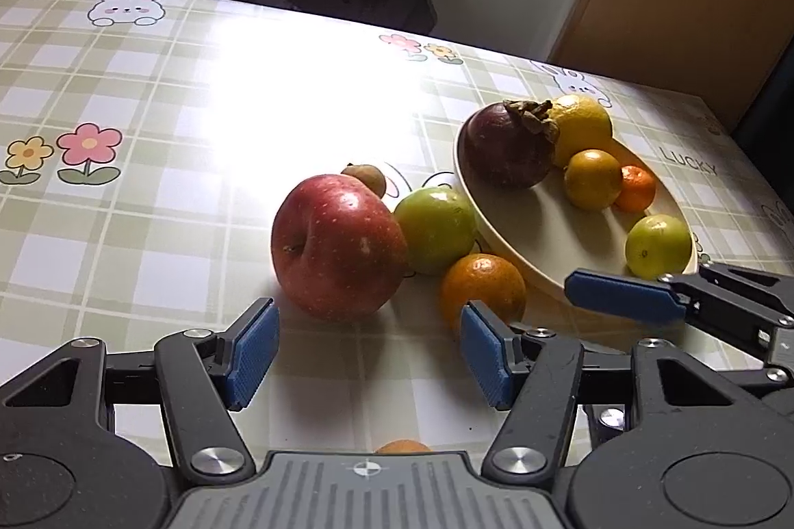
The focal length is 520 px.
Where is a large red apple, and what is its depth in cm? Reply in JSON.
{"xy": [335, 246], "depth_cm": 20.7}
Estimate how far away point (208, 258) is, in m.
0.247
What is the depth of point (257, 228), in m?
0.269
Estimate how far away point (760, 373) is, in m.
0.124
